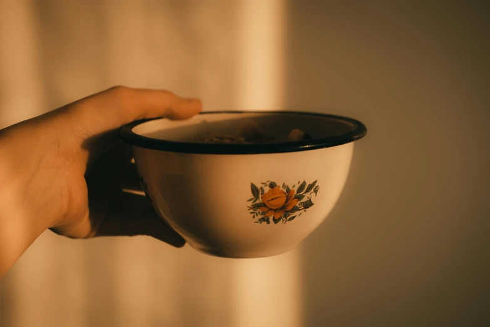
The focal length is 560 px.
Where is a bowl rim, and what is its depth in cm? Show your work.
Location: (243, 148)
Edge pixels: (121, 138), (365, 133)
Size in the image = √((365 - 121)² + (138 - 133)²) = 244 px
Actual size ≈ 14.1 cm
Distance from the camera = focal length · actual size / size in the image = 560 · 14.1 / 244 = 32.4 cm
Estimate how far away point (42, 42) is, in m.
0.48
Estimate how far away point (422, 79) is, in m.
0.49
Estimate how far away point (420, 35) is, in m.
0.48
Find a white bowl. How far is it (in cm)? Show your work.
Location: (243, 179)
Edge pixels: (141, 179), (346, 177)
Size in the image = √((346 - 141)² + (179 - 177)²) = 205 px
Actual size ≈ 12.5 cm
Distance from the camera = focal length · actual size / size in the image = 560 · 12.5 / 205 = 34.1 cm
